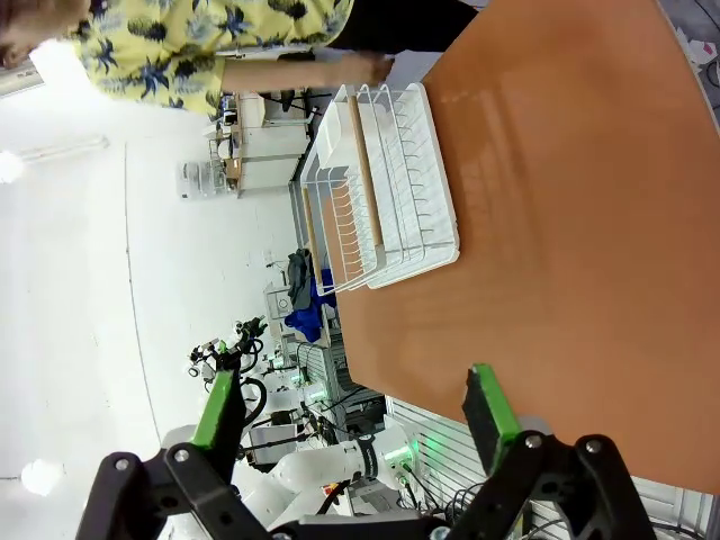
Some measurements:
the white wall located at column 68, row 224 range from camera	4.326 meters
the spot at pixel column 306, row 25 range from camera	0.780 meters
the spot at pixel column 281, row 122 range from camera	4.511 meters
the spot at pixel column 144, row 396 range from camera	4.551 meters
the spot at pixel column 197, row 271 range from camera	5.060 meters
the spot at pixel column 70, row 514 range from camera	3.809 meters
